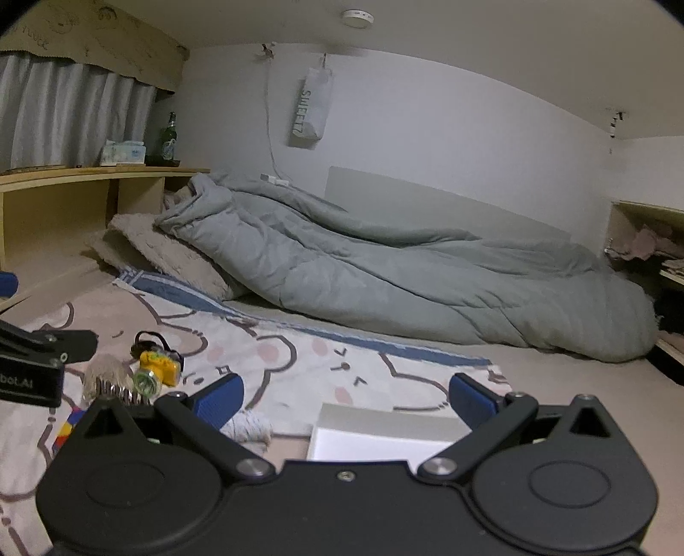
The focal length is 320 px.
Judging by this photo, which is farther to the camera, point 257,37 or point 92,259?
point 257,37

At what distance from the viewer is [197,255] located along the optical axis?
0.775 meters

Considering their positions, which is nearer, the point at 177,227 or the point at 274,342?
the point at 274,342

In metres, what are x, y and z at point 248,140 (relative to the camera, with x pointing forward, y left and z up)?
(1.236, 0.444, 0.693)

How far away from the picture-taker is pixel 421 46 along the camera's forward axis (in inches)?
37.43

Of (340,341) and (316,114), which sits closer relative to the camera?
(340,341)

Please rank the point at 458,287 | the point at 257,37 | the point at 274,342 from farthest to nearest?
the point at 257,37 → the point at 458,287 → the point at 274,342

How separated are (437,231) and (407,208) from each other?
19.9cm

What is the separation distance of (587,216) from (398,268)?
1.123 m

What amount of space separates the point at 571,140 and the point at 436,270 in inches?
41.73

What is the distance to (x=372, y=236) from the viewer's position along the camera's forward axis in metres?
1.094

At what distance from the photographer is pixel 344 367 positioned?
1.951 ft

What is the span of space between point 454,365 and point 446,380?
2.40 inches

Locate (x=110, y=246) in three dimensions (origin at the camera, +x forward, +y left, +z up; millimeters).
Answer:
(735, 703, 149)

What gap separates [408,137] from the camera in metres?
1.196

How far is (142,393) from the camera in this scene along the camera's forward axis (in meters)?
0.411

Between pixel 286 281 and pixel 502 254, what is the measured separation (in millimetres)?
786

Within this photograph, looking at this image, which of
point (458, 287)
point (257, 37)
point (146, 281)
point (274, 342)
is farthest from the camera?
point (257, 37)

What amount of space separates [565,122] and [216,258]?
1.579 m

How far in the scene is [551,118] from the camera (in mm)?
1083

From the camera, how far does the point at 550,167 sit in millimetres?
1164

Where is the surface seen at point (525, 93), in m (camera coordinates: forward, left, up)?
(1.062, -0.801, 0.924)

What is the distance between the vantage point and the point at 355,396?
539mm
